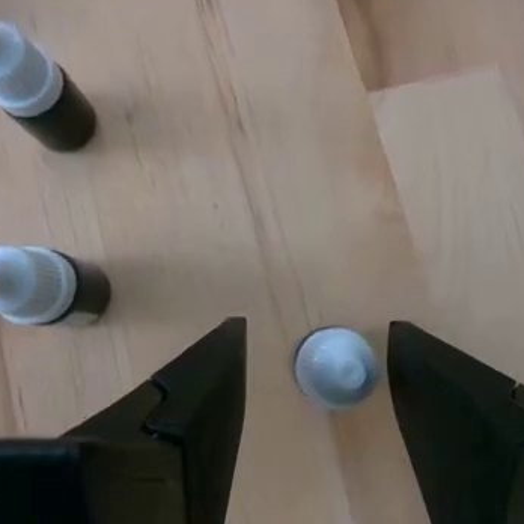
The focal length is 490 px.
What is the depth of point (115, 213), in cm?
14.8
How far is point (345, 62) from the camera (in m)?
0.157
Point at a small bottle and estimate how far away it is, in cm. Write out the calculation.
Location: (32, 285)
Endpoints: (38, 247), (38, 324)
Size in the image = 324 - 247 = 77 px
Real size ~ 1.7 cm
Distance from the camera = focal length * real size / size in the image = 490 * 1.7 / 77 = 10.8 cm
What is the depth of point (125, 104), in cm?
15.4
